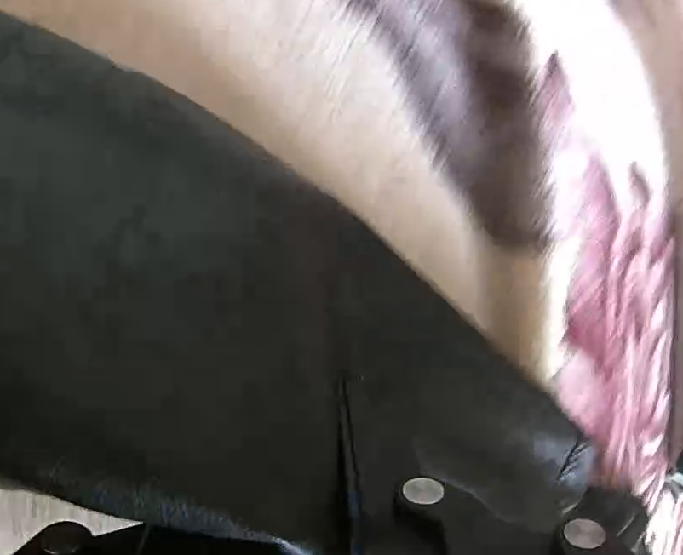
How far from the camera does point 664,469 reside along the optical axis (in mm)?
449

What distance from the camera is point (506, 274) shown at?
0.785ft

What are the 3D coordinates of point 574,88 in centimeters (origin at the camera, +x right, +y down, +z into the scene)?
(16.0, -12.6, 31.1)

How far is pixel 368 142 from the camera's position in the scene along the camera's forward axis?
0.20m

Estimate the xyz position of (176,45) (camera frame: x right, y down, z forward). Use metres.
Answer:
(-0.053, -0.076, 0.151)

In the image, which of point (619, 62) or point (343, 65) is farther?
point (619, 62)

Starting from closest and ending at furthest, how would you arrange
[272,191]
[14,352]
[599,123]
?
[14,352] < [272,191] < [599,123]

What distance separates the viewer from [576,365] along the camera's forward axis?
0.31 metres

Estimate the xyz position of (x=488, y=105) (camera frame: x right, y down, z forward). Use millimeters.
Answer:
(73, -83, 238)

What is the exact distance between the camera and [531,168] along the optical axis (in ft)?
0.81

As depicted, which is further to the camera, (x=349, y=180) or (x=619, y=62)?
(x=619, y=62)

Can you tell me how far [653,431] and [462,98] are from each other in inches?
15.08

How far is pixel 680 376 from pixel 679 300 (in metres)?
0.08

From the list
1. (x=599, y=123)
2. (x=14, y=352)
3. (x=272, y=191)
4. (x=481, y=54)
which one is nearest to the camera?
(x=14, y=352)

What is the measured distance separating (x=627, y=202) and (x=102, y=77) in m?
0.37

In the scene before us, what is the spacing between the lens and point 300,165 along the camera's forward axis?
177 mm

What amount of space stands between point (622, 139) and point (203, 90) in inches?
13.50

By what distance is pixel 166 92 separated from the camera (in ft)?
0.48

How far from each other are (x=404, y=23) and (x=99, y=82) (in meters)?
0.14

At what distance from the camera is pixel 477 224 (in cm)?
23.1

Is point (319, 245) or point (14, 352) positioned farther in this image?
point (319, 245)

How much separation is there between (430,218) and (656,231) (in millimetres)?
303

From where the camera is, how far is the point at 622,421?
0.37 m
